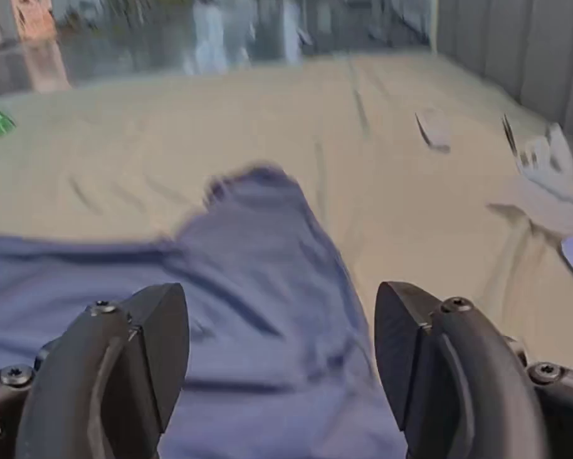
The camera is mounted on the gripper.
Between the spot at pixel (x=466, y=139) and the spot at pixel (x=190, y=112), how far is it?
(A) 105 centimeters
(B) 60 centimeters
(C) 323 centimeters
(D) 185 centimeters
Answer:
B
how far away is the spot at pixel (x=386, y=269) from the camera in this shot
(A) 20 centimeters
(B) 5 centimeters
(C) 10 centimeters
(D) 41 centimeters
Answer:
D
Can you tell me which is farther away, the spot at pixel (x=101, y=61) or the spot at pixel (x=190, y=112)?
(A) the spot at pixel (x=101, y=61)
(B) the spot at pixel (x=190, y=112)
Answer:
A
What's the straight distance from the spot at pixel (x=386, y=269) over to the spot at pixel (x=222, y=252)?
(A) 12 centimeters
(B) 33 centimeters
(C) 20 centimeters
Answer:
C
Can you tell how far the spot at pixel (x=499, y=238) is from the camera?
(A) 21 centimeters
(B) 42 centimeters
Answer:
B
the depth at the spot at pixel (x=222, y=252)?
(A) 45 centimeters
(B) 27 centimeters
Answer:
A
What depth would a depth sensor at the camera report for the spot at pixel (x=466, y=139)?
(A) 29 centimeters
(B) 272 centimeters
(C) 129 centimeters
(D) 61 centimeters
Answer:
D
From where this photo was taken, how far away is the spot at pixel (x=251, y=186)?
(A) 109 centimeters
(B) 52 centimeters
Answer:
B
